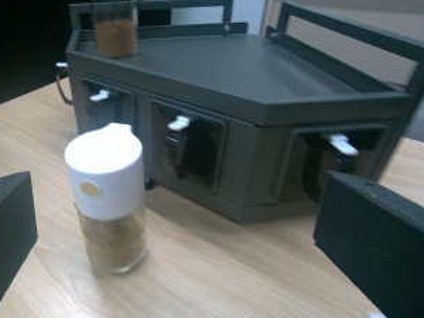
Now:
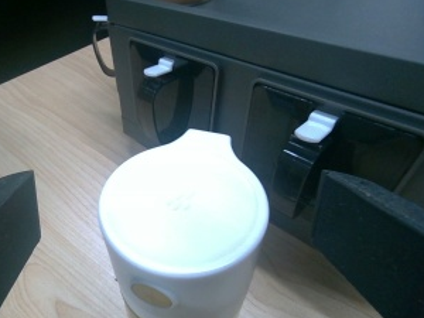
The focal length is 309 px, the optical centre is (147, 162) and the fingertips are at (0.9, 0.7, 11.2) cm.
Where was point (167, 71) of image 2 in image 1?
[105, 98]
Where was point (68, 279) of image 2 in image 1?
[41, 235]
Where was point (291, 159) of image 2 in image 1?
[169, 141]
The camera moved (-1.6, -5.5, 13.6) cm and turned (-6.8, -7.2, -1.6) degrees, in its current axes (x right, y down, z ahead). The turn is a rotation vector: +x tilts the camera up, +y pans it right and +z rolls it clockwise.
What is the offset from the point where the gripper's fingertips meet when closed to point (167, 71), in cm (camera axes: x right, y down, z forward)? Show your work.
Same point in image 1: (105, 98)
Lens distortion: small
With the camera's turn undone = (105, 98) rotated by (6.8, 7.2, 1.6) degrees = (146, 59)
Parallax in x = 146 - 167 = -21 px
Pixels from centre = 146 - 147 = -1 px
Depth = (focal length * move right - pixels from centre * move ahead) / parallax = (309 * (-1.6) - (-1) * 13.6) / (-21) = (-494.4 - (-13.6)) / (-21) = -480.8 / (-21) = 22.9 cm
Right of the camera = (x - centre x) * depth / focal length = (167 - 147) * 22.9 / 309 = 1.5 cm
Down from the camera = (y - centre y) * depth / focal length = (71 - 162) * 22.9 / 309 = -6.7 cm
Offset = (right, down, depth) - fingertips = (1.5, -6.7, 22.9) - (0.9, 0.7, 11.2) = (0.6, -7.4, 11.7) cm
Would closing now pinch that exact spot? no
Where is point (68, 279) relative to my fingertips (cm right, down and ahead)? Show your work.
Same point in image 1: (41, 235)
Lens distortion: small
With the camera's turn undone = (41, 235) rotated by (6.8, 7.2, 1.6) degrees = (83, 193)
Parallax in y = 193 - 279 = -86 px
Pixels from centre = 193 - 162 = 31 px
Depth = (focal length * move down - pixels from centre * move ahead) / parallax = (309 * (-5.5) - 31 * 13.6) / (-86) = (-1699.5 - 421.6) / (-86) = -2121.1 / (-86) = 24.7 cm
Right of the camera = (x - centre x) * depth / focal length = (68 - 147) * 24.7 / 309 = -6.3 cm
Down from the camera = (y - centre y) * depth / focal length = (279 - 162) * 24.7 / 309 = 9.4 cm
Offset = (right, down, depth) - fingertips = (-6.3, 9.4, 24.7) - (0.9, 0.7, 11.2) = (-7.2, 8.7, 13.5) cm
Would closing now pinch that exact spot? no
